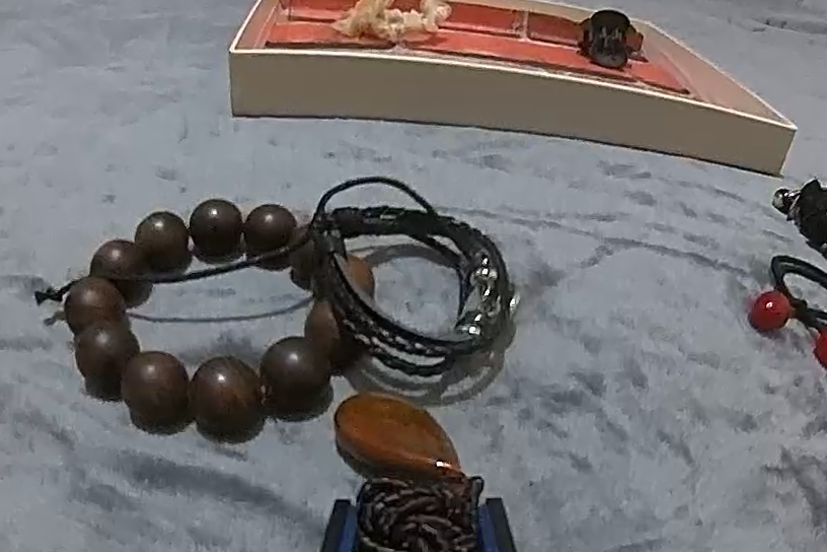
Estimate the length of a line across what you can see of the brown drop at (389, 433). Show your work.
Real span ≈ 2.8 cm
Endpoints: (335, 430), (449, 437)
Span in pixels = √((449 - 335)² + (437 - 430)²) = 114 px
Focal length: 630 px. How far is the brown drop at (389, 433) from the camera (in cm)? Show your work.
Distance from the camera = focal length · real span / span in pixels = 630 · 2.8 / 114 = 15.5 cm
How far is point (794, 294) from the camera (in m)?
0.239
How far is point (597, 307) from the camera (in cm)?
20.8
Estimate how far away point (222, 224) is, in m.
0.203
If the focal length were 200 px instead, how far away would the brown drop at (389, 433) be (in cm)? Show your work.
Distance from the camera = focal length · real span / span in pixels = 200 · 2.8 / 114 = 4.9 cm
